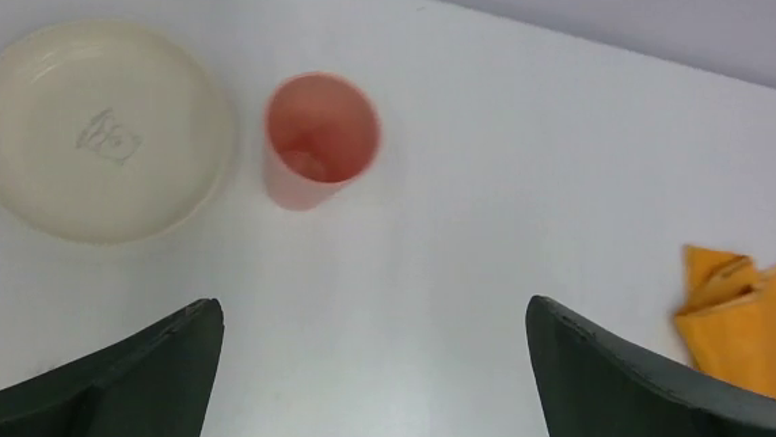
If something struck the plate at [101, 130] on its left as seen in the photo, would the plate at [101, 130] move toward the edge or the middle of the frame? -> the middle
If this image were rotated 180 degrees, which side of the pink cup would the gripper be on, left or right? -> left
